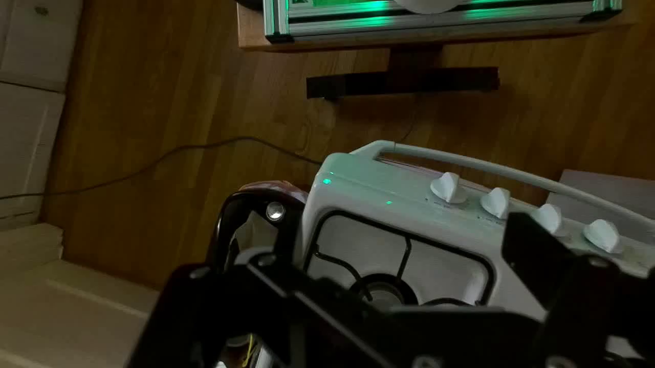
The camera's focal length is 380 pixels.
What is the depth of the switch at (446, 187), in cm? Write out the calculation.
Physical span ≈ 4.1 cm
Edges: (441, 175), (453, 203)
Span in the image = √((453 − 441)² + (203 − 175)²) = 30 px
Distance from the camera = focal length × physical span ÷ span in the image = 380 × 4.1 ÷ 30 = 51.9 cm
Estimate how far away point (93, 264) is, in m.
1.549
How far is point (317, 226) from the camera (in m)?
0.483
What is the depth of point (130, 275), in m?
1.531
